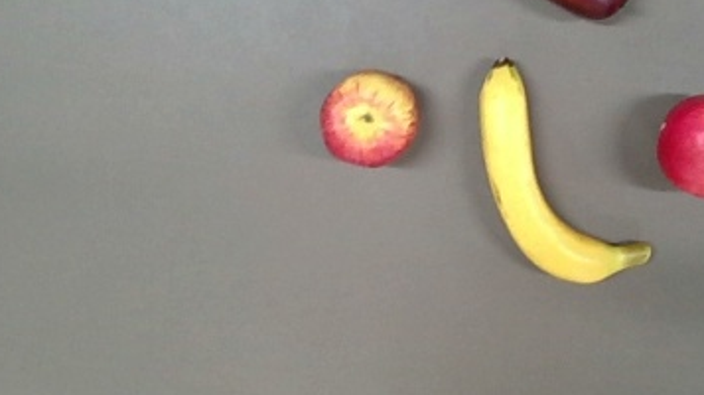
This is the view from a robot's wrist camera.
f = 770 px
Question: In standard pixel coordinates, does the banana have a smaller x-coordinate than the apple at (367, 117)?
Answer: No.

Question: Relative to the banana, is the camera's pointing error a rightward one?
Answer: No.

